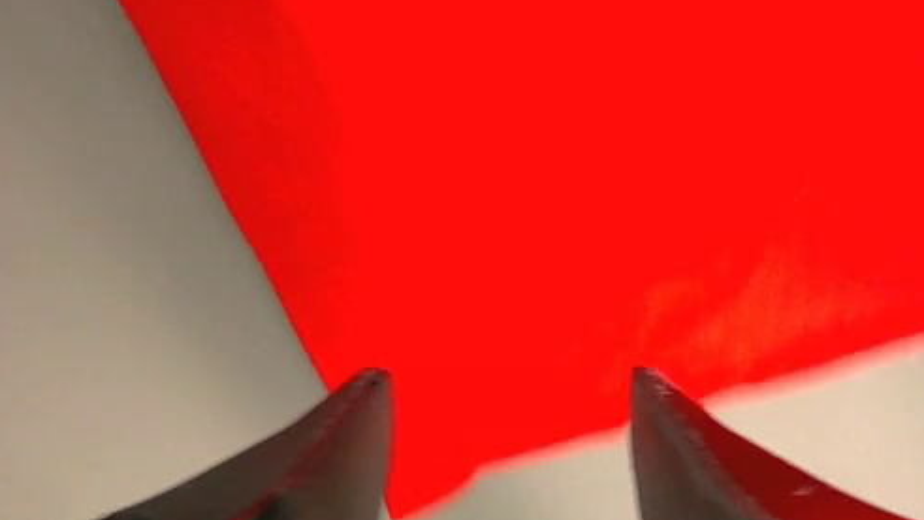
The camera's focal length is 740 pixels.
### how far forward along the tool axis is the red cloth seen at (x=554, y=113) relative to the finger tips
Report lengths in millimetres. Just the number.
74

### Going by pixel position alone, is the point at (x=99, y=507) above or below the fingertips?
below

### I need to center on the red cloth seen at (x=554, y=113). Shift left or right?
right

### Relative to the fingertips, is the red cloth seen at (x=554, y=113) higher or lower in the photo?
higher

